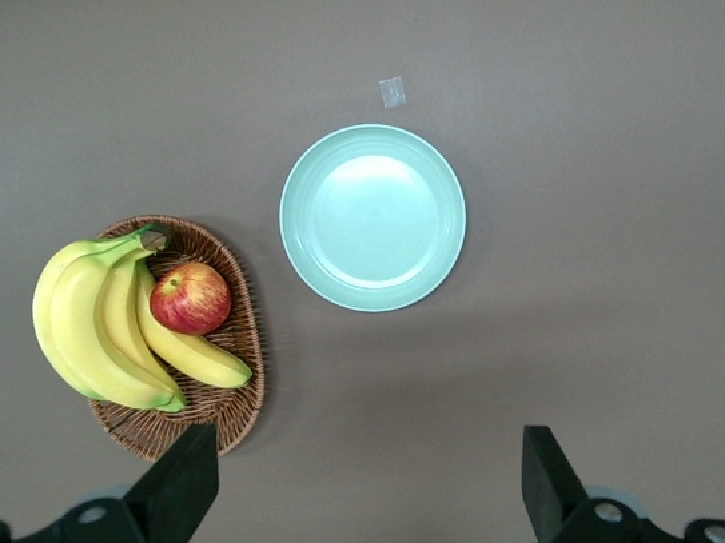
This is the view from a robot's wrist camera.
Is there more horizontal room between the brown wicker basket @ <147, 434> and the right edge of the photo than between it and the left edge?
(1) yes (2) no

1

Assuming grippers parked at each side edge of the image and the closer one picks things up, will the right gripper pick up the brown wicker basket @ <147, 434>?
(1) no (2) yes

1

